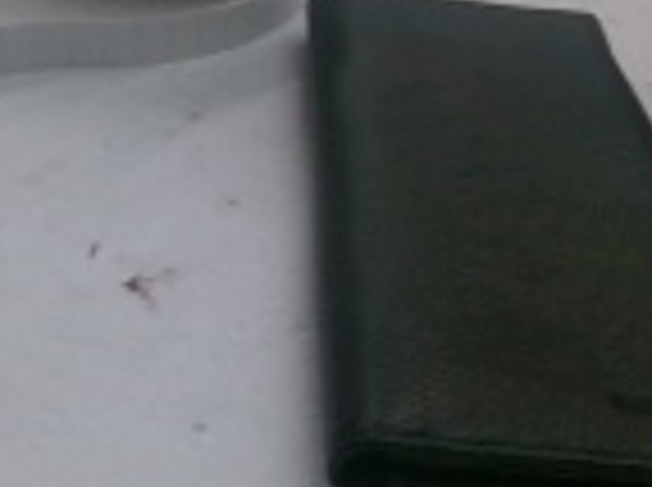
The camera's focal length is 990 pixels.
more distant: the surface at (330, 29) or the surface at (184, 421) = surface at (330, 29)
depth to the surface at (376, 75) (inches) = 10.9
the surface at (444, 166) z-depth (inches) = 9.8
